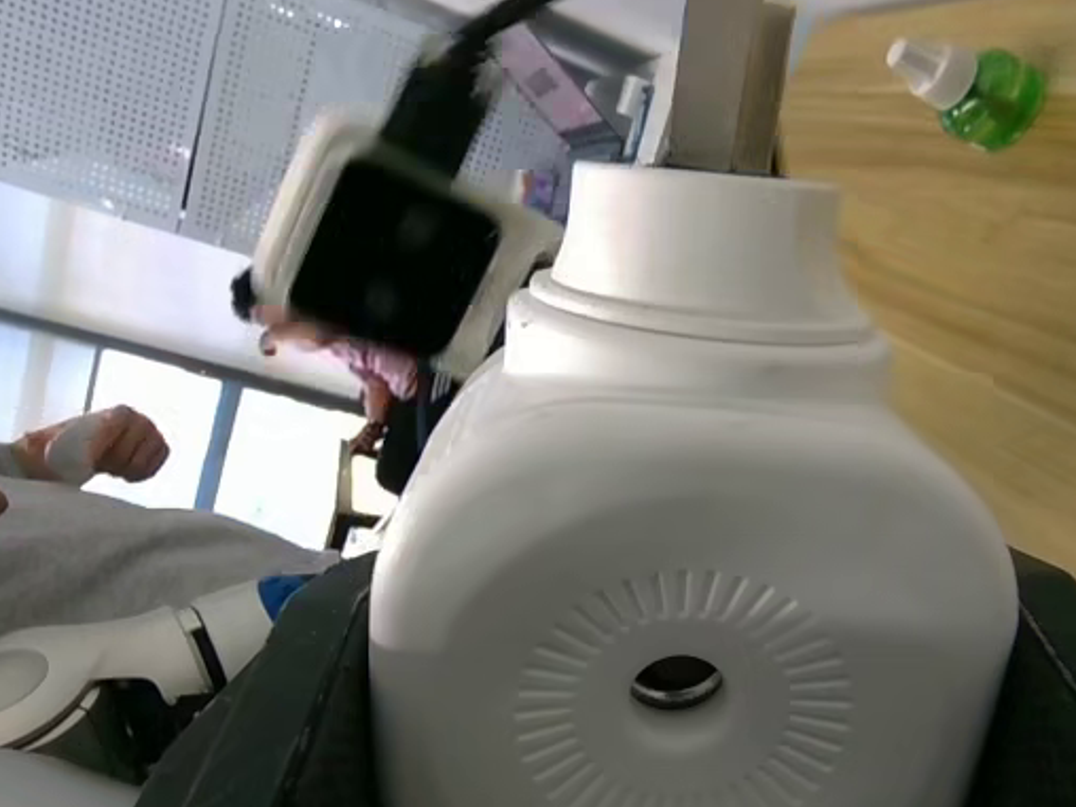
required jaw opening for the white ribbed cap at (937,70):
39 mm.
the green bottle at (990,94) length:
66 mm.
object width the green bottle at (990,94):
41 mm.
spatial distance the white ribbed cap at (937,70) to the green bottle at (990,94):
29 mm.
